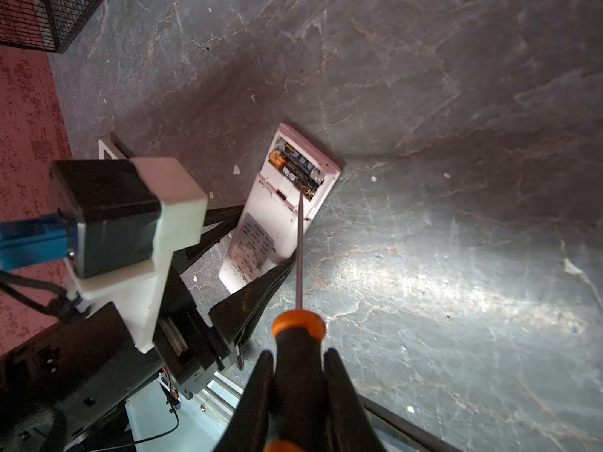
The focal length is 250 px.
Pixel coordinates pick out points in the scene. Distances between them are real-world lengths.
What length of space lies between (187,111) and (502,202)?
0.262m

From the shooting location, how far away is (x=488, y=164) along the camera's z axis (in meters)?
0.122

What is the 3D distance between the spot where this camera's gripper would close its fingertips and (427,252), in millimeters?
98

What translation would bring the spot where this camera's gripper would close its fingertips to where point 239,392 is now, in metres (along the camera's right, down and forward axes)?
(-0.072, 0.141, 0.217)

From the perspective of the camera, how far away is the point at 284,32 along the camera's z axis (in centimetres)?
16.7

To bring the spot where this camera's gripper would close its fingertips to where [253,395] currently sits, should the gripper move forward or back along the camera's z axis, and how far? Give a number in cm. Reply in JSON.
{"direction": "back", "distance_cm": 2.3}

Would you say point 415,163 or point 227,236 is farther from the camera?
point 227,236

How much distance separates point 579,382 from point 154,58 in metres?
0.395

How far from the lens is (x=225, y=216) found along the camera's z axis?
0.209m

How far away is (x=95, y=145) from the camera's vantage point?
1.378 ft

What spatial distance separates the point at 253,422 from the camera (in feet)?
0.215

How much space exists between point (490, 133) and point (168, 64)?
0.281 m

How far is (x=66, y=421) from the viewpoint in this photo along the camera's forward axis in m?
0.128

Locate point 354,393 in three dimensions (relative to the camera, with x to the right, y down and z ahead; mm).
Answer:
(15, 44, 74)

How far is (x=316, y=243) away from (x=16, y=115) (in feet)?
2.228

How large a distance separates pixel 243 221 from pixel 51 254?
133mm

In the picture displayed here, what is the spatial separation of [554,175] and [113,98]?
1.502 feet

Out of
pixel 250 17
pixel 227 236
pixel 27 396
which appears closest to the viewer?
pixel 27 396

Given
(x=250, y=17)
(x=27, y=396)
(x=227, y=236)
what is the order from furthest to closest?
(x=227, y=236)
(x=250, y=17)
(x=27, y=396)

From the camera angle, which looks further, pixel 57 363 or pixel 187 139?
pixel 187 139

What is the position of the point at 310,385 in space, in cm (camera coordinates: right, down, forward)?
(0.2, 4.4, 7.6)

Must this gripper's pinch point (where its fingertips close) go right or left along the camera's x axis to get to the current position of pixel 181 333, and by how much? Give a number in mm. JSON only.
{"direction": "left", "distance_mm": 67}

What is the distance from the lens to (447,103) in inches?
4.95

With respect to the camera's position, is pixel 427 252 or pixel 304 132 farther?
pixel 304 132

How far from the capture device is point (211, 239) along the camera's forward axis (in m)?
0.224

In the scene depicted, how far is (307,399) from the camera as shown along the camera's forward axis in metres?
0.072

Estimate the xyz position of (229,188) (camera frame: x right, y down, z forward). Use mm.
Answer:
(-68, -33, 237)
